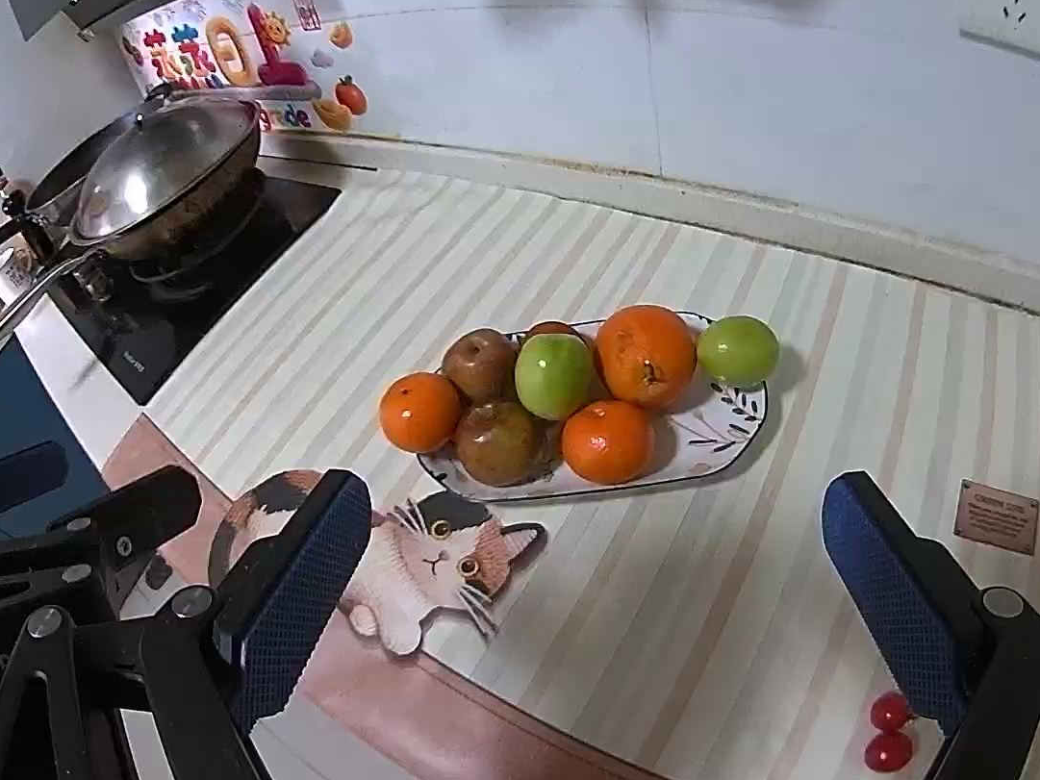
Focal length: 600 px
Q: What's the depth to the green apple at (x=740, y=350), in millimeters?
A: about 411 mm
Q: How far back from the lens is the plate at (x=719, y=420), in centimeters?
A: about 44.5 cm
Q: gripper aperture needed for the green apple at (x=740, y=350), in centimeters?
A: about 5.9 cm
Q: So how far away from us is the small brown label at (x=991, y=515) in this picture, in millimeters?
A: about 357 mm
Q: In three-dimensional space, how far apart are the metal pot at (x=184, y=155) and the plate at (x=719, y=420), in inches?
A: about 26.1 in
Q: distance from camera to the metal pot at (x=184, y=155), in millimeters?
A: about 577 mm
